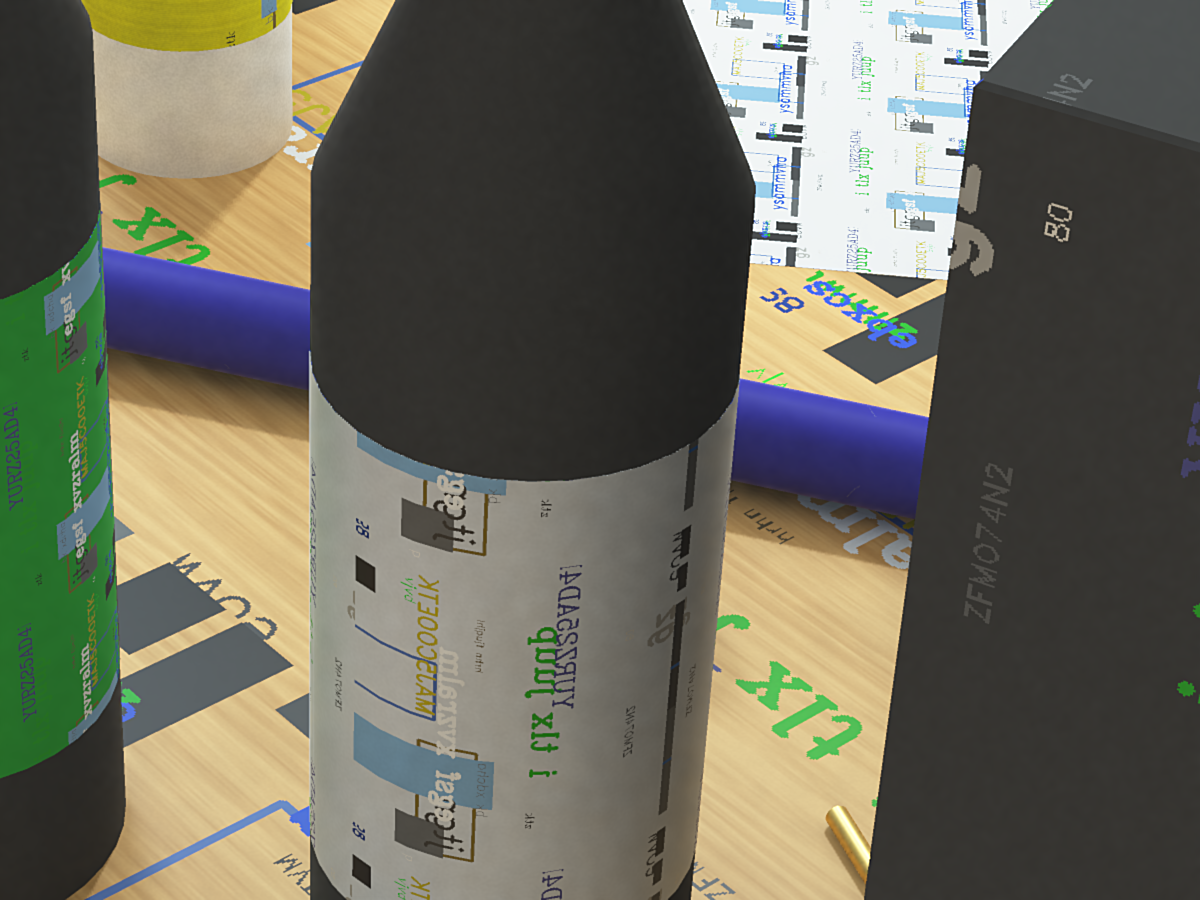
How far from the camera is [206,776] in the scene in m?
0.707

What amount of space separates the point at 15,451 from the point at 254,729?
5.36 inches

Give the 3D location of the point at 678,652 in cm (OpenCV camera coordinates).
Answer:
(1.4, 3.6, 58.5)

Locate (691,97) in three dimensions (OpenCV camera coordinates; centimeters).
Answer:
(1.5, -5.8, 53.3)

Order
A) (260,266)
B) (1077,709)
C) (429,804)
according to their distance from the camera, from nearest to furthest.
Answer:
(1077,709), (429,804), (260,266)

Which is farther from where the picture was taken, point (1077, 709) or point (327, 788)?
point (327, 788)

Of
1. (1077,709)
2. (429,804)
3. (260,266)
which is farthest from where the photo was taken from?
(260,266)

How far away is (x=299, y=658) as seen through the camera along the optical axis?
74.1 cm

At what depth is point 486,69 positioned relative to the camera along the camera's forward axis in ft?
1.702

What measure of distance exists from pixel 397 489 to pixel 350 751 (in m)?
0.066

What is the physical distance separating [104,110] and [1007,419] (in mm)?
528

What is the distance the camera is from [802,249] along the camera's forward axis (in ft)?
2.938

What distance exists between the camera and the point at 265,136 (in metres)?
0.915

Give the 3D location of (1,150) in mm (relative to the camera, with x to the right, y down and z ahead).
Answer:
(-104, -52, 566)

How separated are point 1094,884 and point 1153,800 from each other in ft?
0.063

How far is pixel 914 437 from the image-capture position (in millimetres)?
782

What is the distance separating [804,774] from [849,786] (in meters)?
0.010

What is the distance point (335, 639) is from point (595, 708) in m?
0.049

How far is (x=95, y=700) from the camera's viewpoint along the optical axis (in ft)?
2.151

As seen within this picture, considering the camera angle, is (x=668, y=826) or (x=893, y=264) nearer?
(x=668, y=826)

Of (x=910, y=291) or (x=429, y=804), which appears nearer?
(x=429, y=804)

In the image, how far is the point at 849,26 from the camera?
3.290 ft

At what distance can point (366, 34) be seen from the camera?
0.983m
